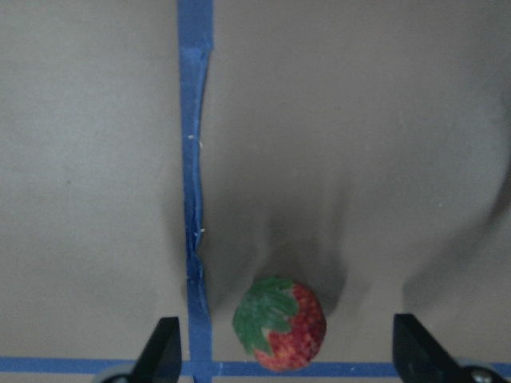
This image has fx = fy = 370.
**Question:** How wide should I open the fingers to get around the strawberry at pixel (279, 323)? Tell me briefly.
**Answer:** For the strawberry at pixel (279, 323), the width is 3.1 cm.

